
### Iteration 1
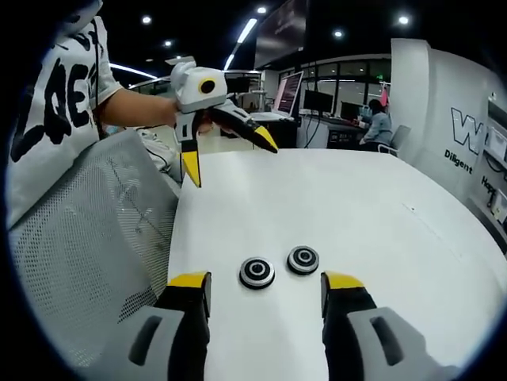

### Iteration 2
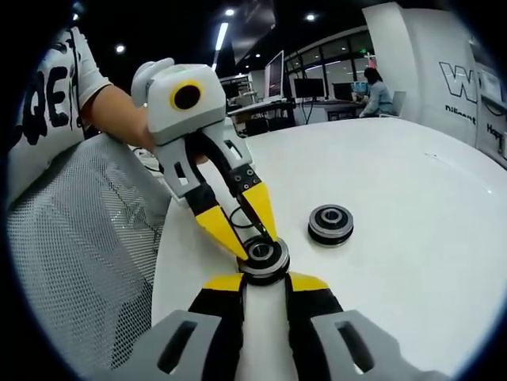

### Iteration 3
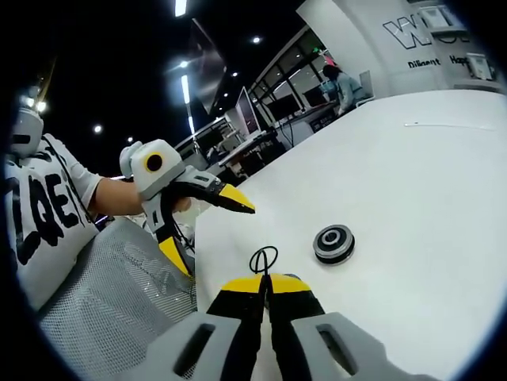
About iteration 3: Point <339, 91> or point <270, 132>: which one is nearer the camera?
Point <270, 132>.
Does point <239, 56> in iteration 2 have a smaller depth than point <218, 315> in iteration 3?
No.
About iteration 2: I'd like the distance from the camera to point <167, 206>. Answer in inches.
10.7 inches.
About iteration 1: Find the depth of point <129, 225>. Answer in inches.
7.5 inches.
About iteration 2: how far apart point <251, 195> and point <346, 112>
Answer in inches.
88.8 inches.
